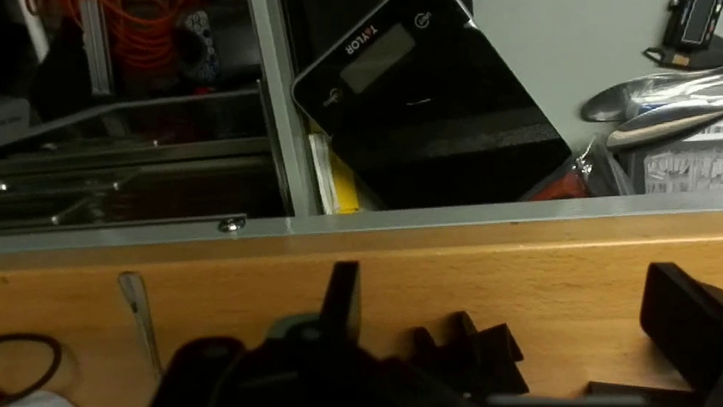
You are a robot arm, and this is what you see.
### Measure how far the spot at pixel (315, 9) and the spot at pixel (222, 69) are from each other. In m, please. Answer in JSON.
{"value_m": 0.935}

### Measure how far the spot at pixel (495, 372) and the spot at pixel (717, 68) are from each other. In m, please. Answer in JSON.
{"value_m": 0.300}

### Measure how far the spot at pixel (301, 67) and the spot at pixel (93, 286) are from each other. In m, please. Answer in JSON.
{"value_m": 0.235}

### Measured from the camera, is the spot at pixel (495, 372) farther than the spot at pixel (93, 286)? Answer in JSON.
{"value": false}

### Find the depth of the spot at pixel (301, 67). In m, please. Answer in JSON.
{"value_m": 0.461}

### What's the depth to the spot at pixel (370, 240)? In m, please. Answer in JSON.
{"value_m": 0.375}

